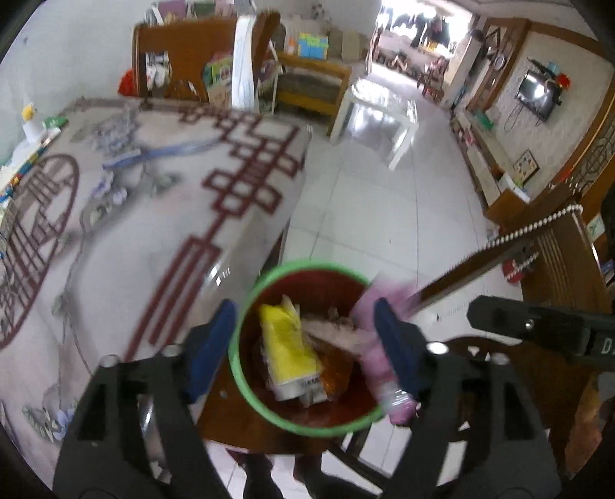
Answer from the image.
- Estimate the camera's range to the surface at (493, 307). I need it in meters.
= 0.092
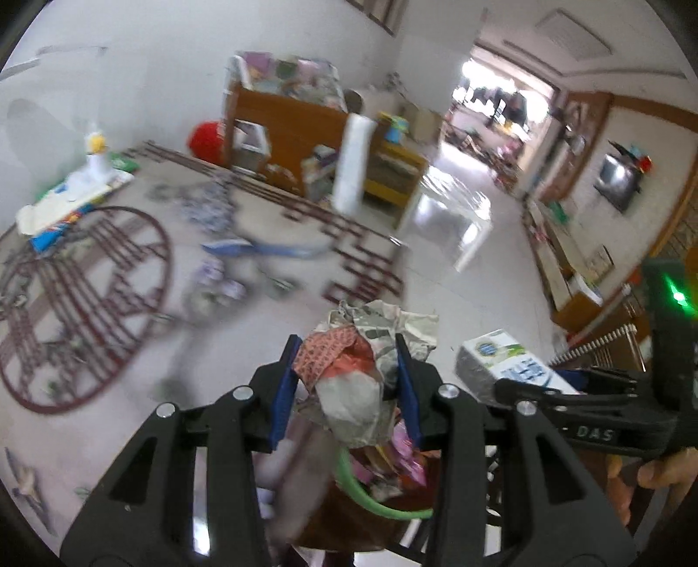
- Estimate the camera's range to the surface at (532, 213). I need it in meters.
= 2.791
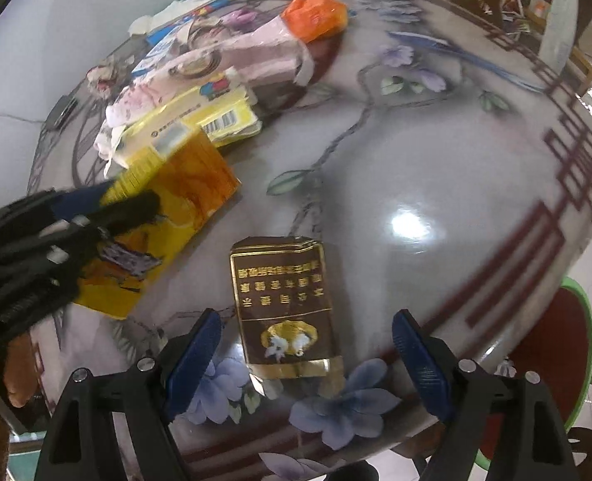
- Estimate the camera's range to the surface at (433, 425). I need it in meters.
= 0.113
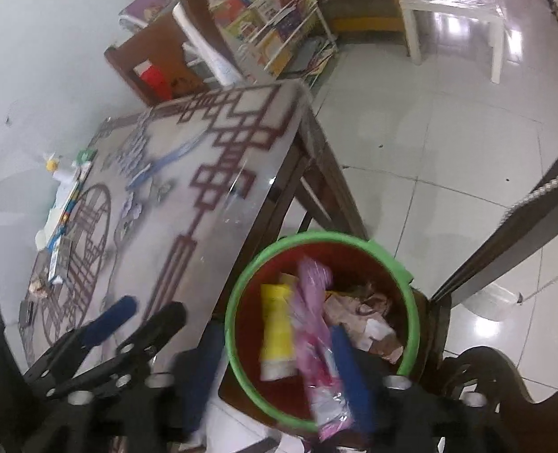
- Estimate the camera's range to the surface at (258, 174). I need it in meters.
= 0.343
